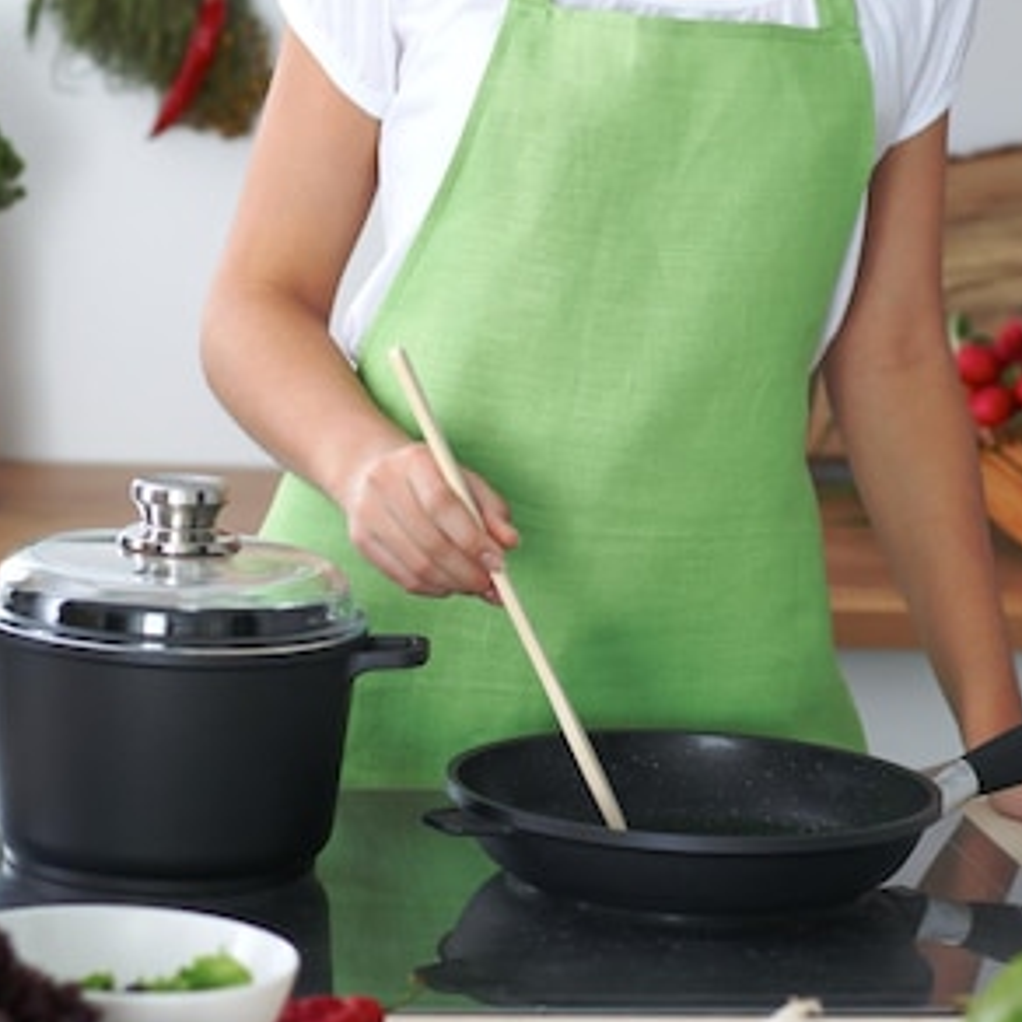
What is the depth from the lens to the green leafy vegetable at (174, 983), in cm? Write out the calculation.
Opposite edges: (86, 995), (246, 966)
Actual size across the line of sight ≈ 6.2 cm
Apparent size = sqrt((246 - 86)^2 + (995 - 966)^2) = 163 px
Focal length ≈ 3330 px
Depth = focal length * actual size / apparent size = 3330 * 6.2 / 163 = 126.7 cm
